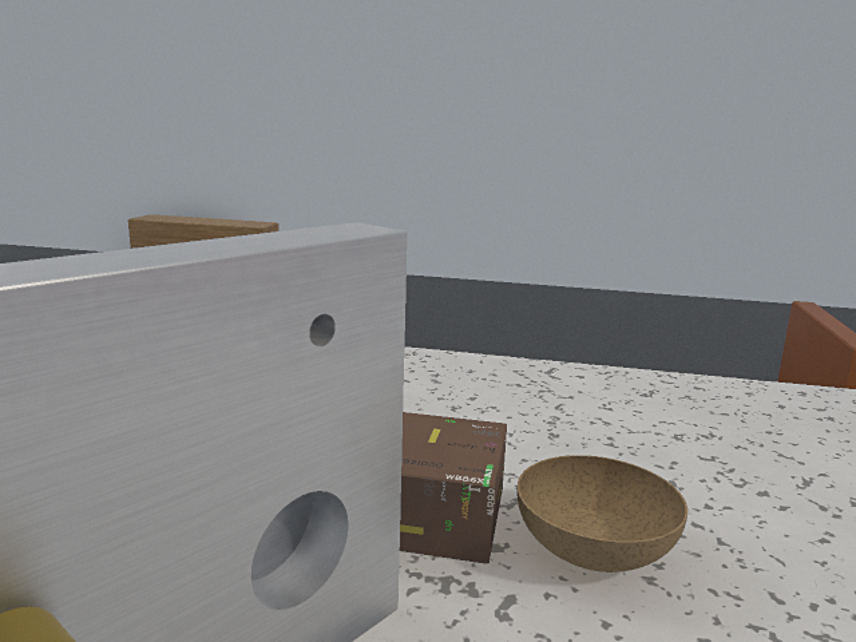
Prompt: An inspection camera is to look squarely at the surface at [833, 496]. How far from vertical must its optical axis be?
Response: 0 degrees

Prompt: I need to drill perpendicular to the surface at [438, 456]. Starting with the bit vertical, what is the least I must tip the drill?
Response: 0 degrees

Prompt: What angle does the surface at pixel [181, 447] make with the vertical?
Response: 0 degrees

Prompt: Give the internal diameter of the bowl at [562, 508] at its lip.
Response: 7.9 centimetres

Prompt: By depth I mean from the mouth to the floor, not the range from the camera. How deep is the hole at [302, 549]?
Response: 2.2 centimetres

